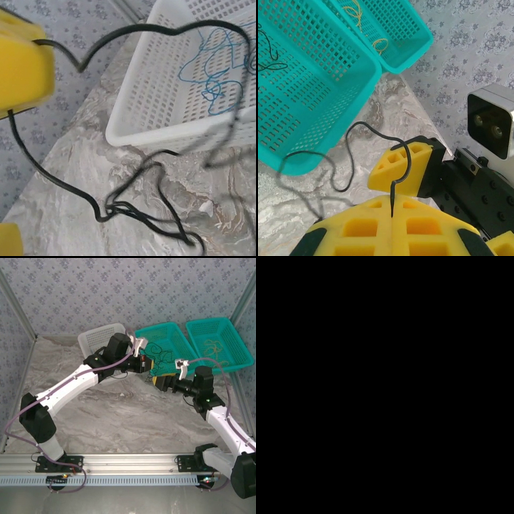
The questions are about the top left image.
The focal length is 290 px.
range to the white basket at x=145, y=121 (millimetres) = 433
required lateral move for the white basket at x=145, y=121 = right
